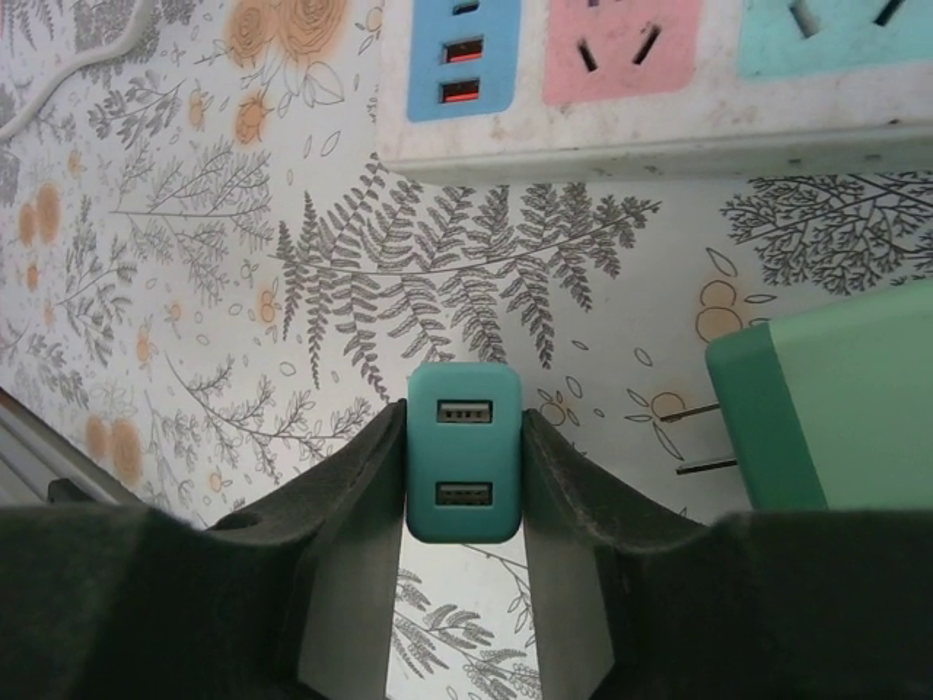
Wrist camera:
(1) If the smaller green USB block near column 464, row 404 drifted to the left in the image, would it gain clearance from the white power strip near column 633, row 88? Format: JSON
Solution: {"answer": "yes"}
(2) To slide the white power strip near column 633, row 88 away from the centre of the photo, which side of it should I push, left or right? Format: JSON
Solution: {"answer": "left"}
